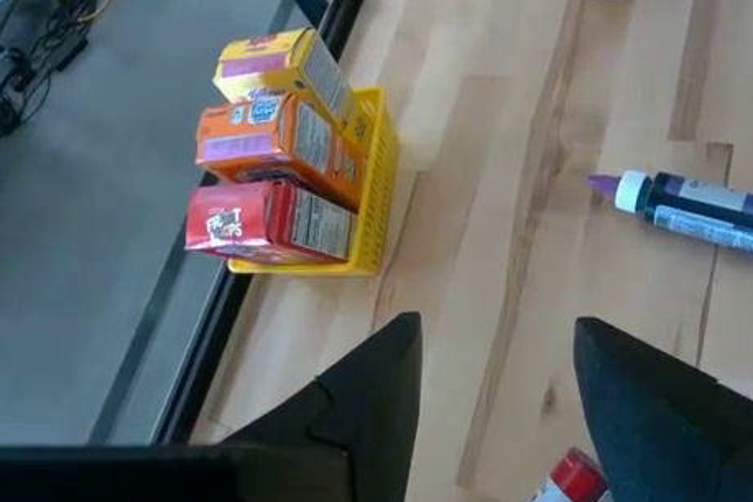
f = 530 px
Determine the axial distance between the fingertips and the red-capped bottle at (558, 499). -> Roughly 13.1 cm.
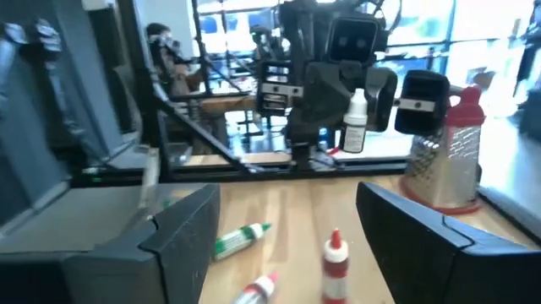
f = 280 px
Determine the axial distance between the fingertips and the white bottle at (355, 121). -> Roughly 9.9 cm.
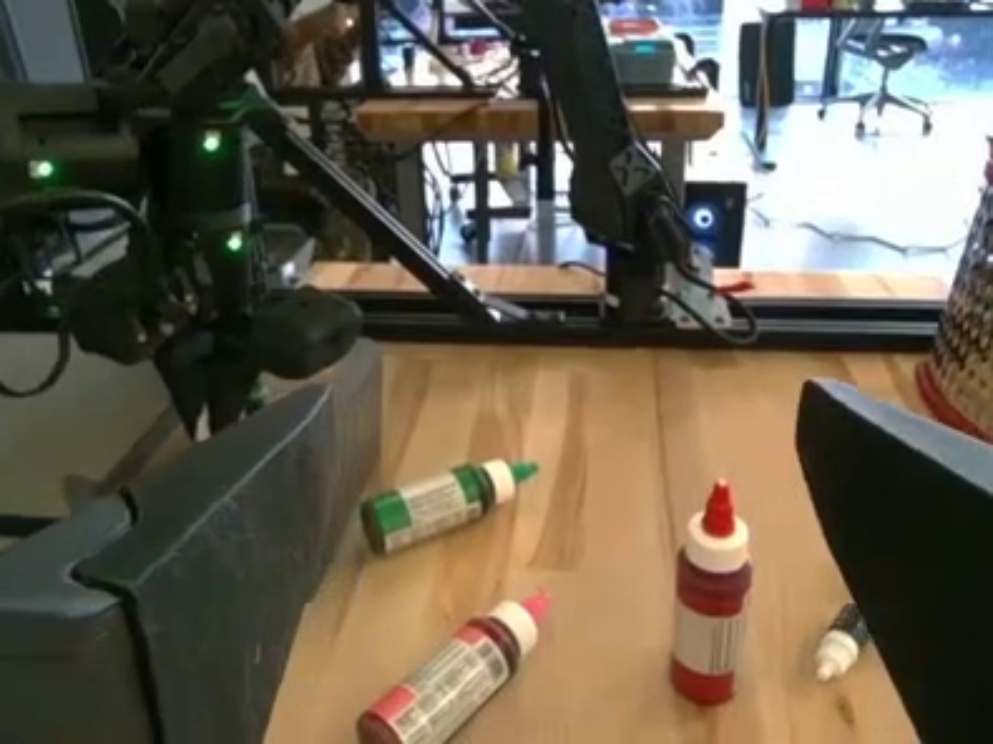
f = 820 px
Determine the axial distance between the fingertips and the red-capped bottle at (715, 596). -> Roughly 20.1 cm.
